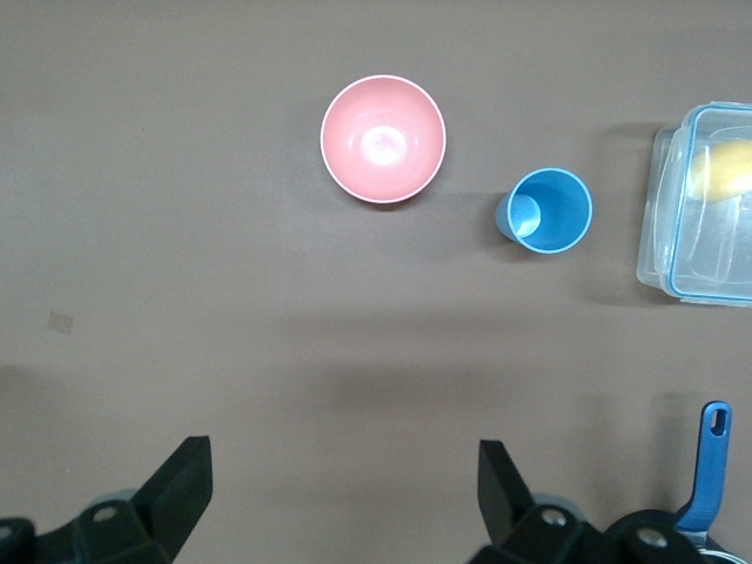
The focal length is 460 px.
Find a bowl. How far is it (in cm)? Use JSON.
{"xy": [382, 128], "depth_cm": 52.8}
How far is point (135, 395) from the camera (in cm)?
57.3
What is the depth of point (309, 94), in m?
0.537
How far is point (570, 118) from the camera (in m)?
0.538
